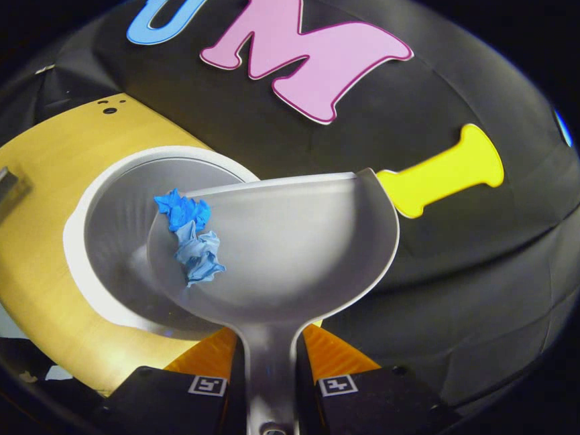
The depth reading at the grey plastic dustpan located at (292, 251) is 16cm.
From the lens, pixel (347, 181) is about 18cm away.
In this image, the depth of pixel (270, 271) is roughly 16cm.
